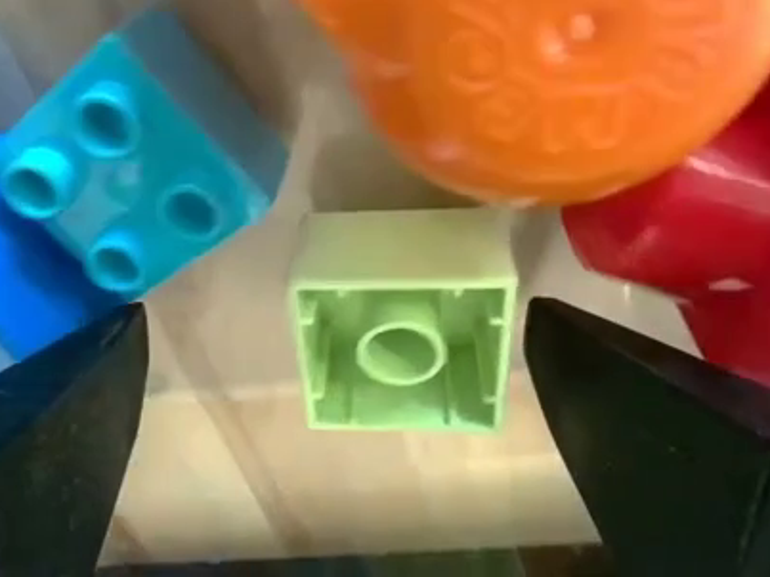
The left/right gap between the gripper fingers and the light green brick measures 0.8 centimeters to the right.
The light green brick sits 10.1 centimeters from the camera.
